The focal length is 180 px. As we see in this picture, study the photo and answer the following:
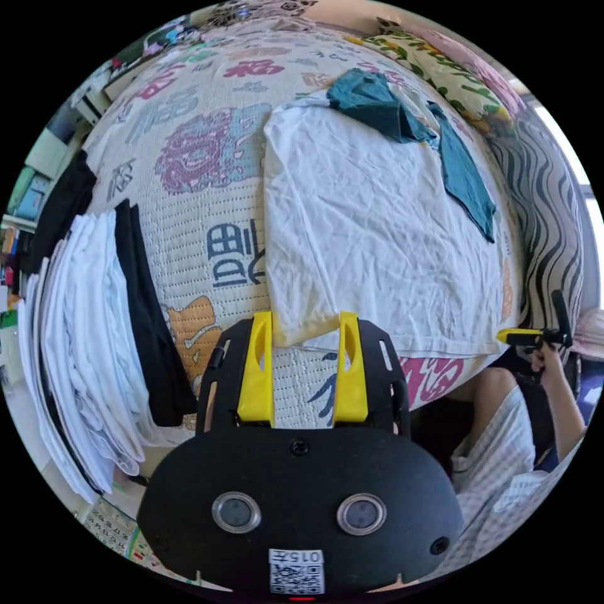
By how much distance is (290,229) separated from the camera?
173mm

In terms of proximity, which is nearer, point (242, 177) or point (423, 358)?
point (242, 177)

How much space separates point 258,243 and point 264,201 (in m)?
0.047

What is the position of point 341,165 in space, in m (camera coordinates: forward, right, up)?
(0.179, 0.047, 0.181)

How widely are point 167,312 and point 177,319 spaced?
0.051 ft

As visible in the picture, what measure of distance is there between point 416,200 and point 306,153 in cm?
16.7

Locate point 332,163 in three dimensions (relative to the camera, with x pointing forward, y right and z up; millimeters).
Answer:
(177, 34, 182)

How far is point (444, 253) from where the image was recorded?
0.708 feet

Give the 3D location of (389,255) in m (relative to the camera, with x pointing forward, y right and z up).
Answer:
(0.199, 0.105, 0.065)

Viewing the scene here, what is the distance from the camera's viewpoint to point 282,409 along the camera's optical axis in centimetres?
19.6

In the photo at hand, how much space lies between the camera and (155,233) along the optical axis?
15.3cm

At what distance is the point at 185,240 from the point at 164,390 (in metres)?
0.167

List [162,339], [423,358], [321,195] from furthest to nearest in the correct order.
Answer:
[423,358], [321,195], [162,339]

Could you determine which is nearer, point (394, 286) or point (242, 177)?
point (242, 177)

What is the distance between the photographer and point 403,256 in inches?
7.98

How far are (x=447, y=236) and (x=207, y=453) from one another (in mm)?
353

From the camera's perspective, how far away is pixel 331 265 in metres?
0.189

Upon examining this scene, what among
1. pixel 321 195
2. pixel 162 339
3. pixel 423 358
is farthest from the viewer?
pixel 423 358

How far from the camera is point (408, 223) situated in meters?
0.200

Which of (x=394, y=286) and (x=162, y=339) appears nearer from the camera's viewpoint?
(x=162, y=339)

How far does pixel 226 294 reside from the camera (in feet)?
0.571

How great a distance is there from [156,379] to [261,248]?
18.2cm

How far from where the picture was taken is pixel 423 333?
0.220 m
